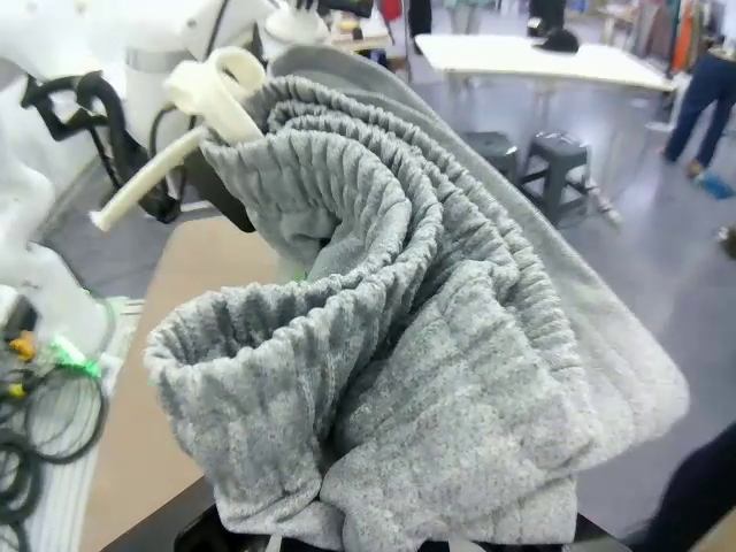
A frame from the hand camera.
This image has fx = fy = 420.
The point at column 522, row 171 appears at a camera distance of 2.08 metres.
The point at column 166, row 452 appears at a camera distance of 0.46 metres.
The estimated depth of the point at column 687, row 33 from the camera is 2.87 metres.
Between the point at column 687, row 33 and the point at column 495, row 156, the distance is 3.66 metres.
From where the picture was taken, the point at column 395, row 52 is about 3.94 metres away.
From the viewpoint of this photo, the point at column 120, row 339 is 0.79 metres away.
